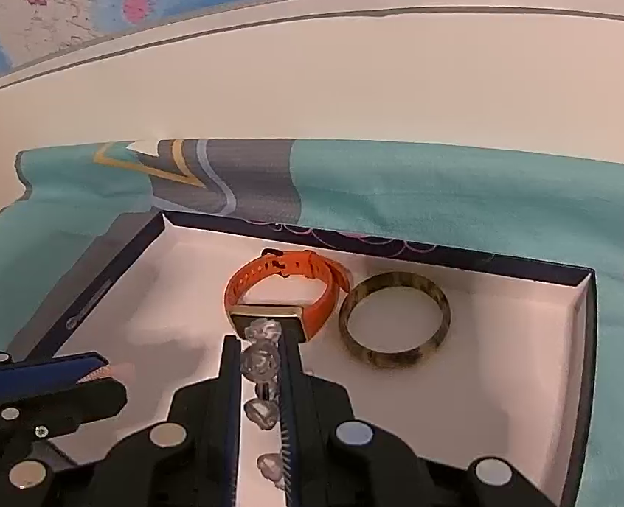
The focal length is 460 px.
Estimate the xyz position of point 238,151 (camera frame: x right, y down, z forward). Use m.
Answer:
(-0.059, -0.084, 0.360)

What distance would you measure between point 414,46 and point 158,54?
216mm

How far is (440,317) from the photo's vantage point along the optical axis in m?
0.243

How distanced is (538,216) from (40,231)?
0.469 metres

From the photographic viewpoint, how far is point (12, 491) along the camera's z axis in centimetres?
5.2

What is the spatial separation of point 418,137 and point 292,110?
9.8cm

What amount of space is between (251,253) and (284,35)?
155mm

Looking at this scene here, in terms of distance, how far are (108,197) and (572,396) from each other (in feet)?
1.504

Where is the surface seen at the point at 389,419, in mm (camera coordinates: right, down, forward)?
(39, 80, 206)

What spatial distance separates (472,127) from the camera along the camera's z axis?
27.8cm

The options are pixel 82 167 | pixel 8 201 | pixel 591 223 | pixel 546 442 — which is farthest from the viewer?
pixel 8 201

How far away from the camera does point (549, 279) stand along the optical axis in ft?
0.722

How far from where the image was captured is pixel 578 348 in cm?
19.8

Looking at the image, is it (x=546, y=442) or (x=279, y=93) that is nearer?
(x=546, y=442)

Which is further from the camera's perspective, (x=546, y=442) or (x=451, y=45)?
(x=451, y=45)

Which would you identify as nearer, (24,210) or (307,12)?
(307,12)

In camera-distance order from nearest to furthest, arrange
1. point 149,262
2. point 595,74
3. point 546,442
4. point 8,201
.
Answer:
point 546,442
point 595,74
point 149,262
point 8,201

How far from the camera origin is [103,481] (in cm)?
5.8

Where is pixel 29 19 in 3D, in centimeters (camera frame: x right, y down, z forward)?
(-29.5, -25.1, 36.4)

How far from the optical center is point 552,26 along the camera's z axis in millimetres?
212

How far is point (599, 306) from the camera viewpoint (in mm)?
219

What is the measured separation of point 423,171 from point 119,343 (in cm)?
23.5

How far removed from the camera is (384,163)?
30.8 centimetres
